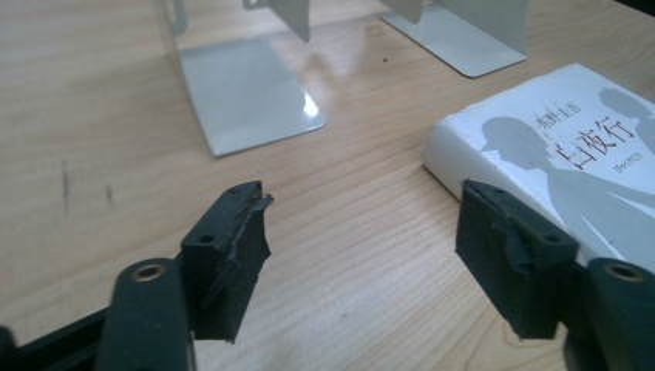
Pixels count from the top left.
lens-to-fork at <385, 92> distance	No fork in this image
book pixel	<556, 139>
